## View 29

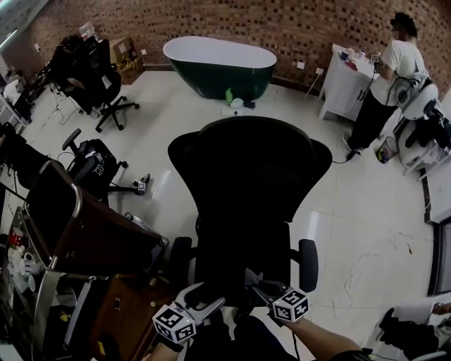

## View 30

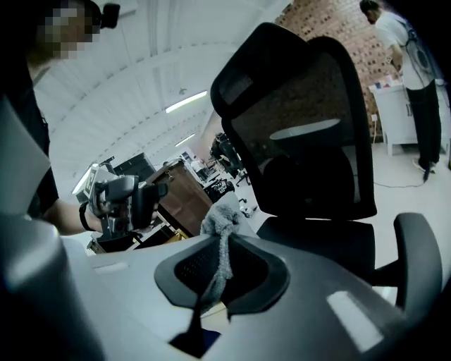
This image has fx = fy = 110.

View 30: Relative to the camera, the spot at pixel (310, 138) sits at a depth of 23.8cm.
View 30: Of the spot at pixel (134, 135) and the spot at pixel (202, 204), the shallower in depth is the spot at pixel (202, 204).
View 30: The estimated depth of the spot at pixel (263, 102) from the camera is 28.3cm.
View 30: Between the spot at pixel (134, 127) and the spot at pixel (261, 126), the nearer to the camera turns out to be the spot at pixel (261, 126).
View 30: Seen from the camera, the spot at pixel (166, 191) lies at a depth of 19.6cm.
